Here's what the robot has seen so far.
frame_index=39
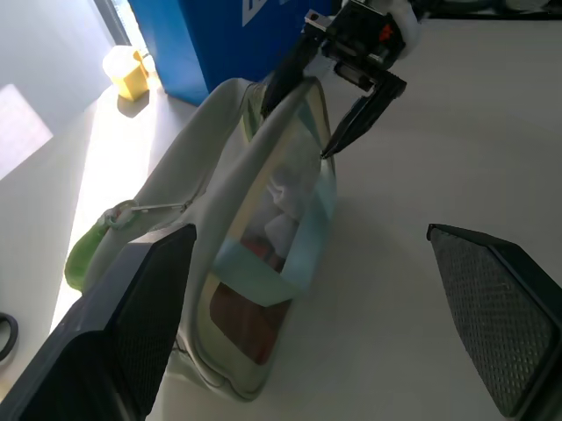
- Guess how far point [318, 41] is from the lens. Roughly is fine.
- The depth is 274 mm.
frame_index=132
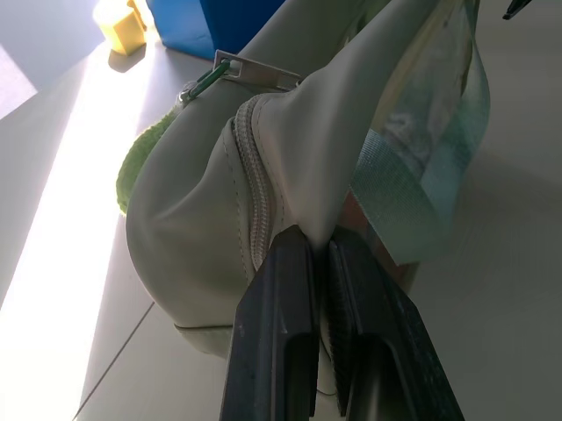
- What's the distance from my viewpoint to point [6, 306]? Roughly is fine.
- It's roughly 279 mm from the lens.
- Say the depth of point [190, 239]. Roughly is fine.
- Depth: 116 mm.
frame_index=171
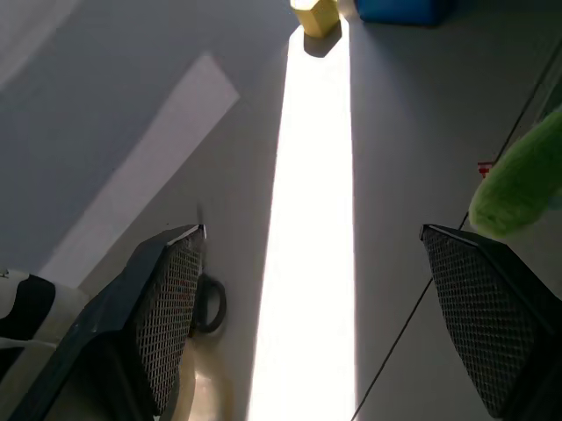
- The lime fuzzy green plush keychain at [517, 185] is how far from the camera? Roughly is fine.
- Its depth is about 112 mm.
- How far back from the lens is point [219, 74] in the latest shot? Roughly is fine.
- The depth is 646 mm.
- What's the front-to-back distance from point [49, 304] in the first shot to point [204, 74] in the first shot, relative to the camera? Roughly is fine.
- 128 mm, approximately.
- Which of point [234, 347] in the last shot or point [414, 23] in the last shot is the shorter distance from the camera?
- It's point [234, 347] in the last shot.
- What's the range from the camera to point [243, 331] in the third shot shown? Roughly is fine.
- Its depth is about 300 mm.
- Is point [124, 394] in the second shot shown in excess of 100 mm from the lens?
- Yes.
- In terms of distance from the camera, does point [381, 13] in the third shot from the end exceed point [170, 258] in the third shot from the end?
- Yes.
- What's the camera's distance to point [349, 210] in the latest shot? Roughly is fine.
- That's 312 mm.
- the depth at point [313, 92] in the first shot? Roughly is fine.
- Around 273 mm.
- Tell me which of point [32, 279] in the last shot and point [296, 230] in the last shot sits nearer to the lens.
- It looks like point [296, 230] in the last shot is nearer.
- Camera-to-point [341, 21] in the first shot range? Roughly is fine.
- Roughly 264 mm from the viewpoint.
